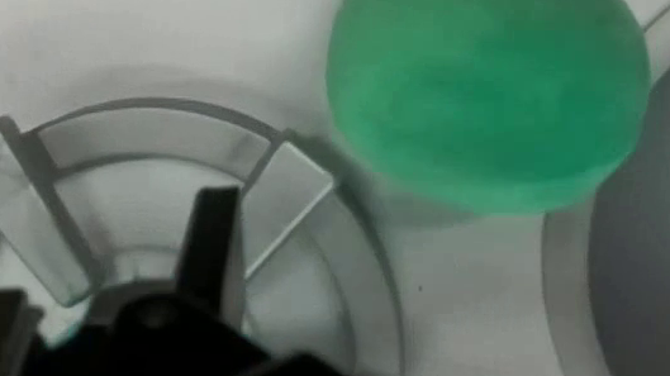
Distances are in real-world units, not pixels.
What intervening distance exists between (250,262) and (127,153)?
0.04 meters

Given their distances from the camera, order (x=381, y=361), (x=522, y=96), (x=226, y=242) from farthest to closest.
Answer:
1. (x=381, y=361)
2. (x=522, y=96)
3. (x=226, y=242)

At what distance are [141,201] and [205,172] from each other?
0.064 feet

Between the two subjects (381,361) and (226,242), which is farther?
(381,361)

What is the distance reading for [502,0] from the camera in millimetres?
208

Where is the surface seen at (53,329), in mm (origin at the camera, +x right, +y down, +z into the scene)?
(-72, 36, 243)

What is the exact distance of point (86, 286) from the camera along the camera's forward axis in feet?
0.77

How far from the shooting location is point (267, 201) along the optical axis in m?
0.23

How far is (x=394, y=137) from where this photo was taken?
0.723ft

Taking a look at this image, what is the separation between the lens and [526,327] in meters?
0.27

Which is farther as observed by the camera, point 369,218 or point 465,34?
point 369,218

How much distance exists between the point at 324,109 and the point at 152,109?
4.8 cm

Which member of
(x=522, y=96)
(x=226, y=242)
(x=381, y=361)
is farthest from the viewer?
(x=381, y=361)

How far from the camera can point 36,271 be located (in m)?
0.23

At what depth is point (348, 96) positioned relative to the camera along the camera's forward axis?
0.23m

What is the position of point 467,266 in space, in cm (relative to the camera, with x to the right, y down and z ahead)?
(3.8, 2.2, 26.5)

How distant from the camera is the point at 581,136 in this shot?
0.686 feet

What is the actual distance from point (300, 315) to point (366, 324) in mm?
18

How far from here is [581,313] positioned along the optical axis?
0.810ft

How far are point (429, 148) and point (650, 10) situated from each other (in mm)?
81

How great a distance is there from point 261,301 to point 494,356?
0.07 m

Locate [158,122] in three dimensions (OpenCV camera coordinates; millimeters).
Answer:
(-47, -18, 245)

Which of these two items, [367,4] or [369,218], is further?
[369,218]
